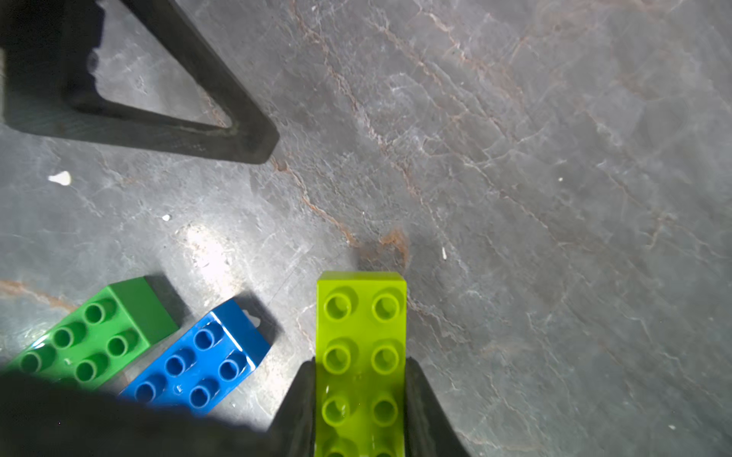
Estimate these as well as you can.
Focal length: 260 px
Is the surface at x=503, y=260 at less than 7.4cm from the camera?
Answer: No.
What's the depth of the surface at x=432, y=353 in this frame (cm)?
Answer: 13.4cm.
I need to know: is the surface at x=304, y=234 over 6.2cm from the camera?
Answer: Yes.
